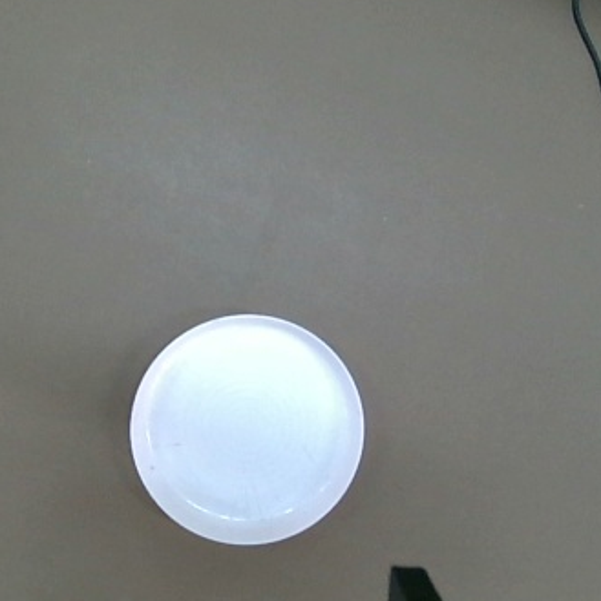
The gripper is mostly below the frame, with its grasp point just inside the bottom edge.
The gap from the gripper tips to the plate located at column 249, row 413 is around 16 inches.
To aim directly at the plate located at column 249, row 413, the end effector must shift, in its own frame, down.
